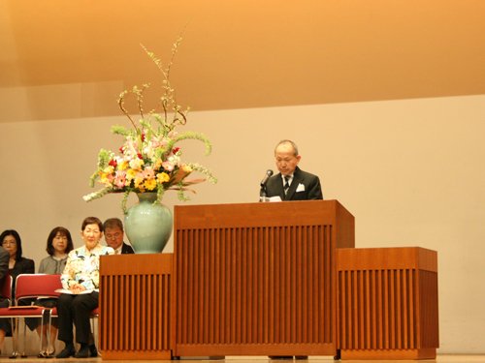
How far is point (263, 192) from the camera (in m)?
6.865
